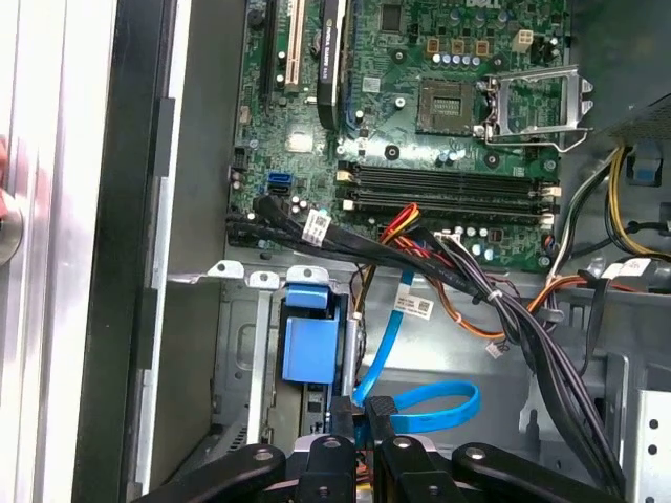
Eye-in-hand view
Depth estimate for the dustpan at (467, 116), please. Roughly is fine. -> I'd need a view that shows the dustpan, and this one doesn't.
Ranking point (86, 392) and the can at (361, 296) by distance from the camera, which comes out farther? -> The camera can't see the can from here.
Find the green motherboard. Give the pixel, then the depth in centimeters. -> (440, 105), 32cm
